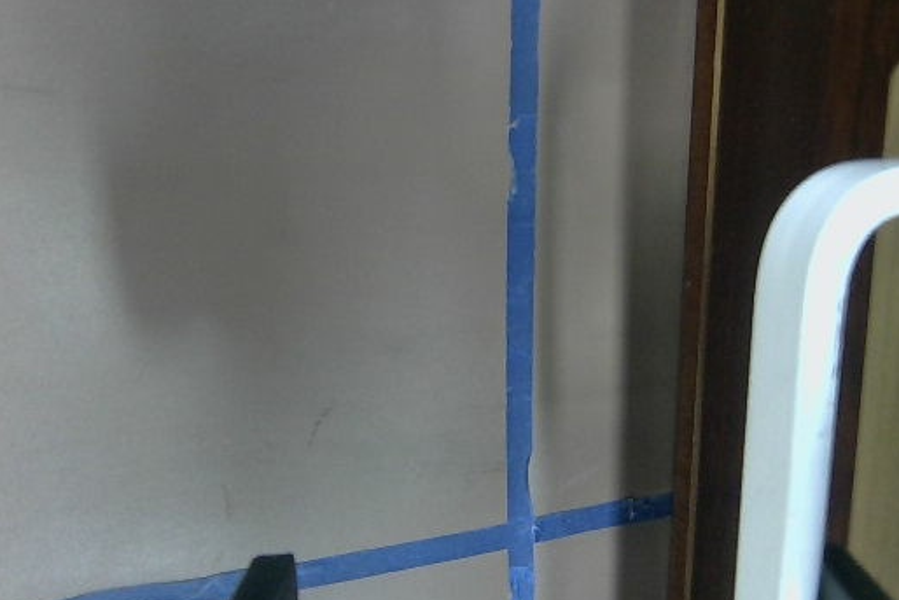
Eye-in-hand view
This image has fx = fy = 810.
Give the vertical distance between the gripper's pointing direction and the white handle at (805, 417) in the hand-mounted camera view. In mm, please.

Up 34 mm.

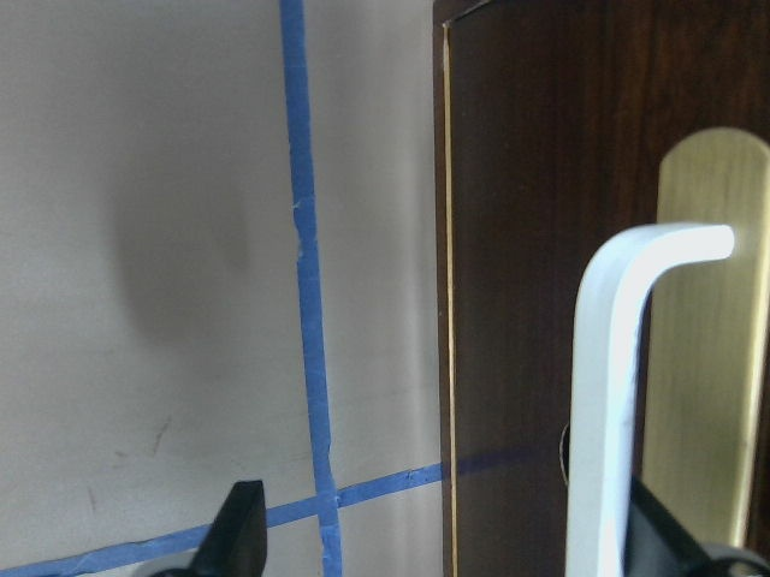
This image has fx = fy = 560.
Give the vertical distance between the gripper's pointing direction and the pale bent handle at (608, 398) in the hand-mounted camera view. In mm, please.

Up 38 mm.

